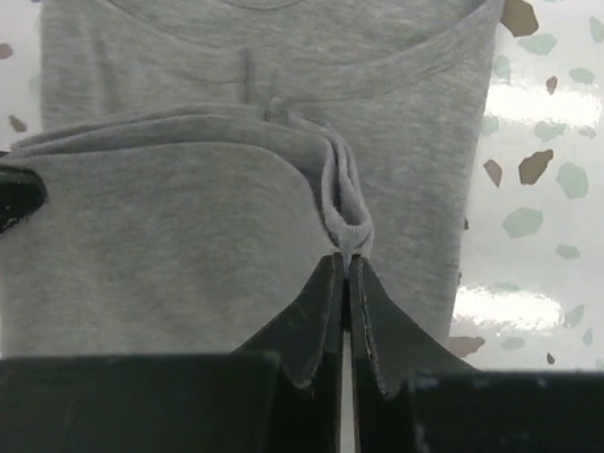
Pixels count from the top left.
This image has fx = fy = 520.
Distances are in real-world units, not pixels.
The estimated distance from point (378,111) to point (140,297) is 13.3 centimetres.
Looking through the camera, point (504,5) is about 22.8 centimetres away.
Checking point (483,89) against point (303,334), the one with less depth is point (303,334).
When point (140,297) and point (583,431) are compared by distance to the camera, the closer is point (583,431).
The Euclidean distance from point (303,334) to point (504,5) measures 20.6 centimetres.
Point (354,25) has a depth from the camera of 23.6 centimetres.
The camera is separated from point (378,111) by 24.2 centimetres.
